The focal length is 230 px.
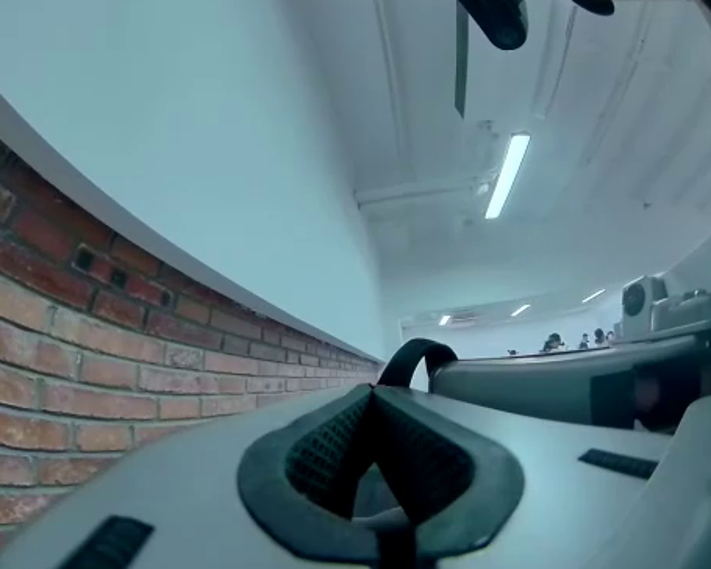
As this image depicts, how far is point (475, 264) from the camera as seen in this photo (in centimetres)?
308.2

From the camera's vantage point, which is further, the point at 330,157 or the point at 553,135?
the point at 553,135

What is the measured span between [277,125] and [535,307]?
4.382m

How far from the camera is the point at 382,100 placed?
1543 mm

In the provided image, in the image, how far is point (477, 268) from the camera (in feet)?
10.059

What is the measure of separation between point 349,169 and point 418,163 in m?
0.839

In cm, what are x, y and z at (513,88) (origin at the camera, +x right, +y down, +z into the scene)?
(100.0, -125.3, 104.5)

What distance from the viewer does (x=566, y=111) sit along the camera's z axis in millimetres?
1509

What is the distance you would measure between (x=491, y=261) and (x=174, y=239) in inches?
137.31

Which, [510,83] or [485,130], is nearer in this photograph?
[510,83]

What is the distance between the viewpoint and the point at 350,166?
1991 millimetres

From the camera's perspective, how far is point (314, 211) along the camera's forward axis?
1.050 m

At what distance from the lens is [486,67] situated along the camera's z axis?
962 mm

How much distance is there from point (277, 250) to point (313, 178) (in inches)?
21.09

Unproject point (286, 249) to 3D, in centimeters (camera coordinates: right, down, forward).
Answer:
(-22.7, -11.4, 75.9)

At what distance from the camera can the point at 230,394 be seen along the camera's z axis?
1.971ft

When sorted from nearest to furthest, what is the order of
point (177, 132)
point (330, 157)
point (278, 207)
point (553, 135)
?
point (177, 132)
point (278, 207)
point (330, 157)
point (553, 135)

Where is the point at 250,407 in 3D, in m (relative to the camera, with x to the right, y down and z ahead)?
(-0.329, 0.386, 0.673)

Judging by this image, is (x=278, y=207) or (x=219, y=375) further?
(x=278, y=207)

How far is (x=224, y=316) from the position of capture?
62.5 cm

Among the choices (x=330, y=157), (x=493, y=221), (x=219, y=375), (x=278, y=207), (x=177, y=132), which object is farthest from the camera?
(x=493, y=221)

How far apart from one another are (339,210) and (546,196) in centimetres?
305.8

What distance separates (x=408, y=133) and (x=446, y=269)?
1.922 m
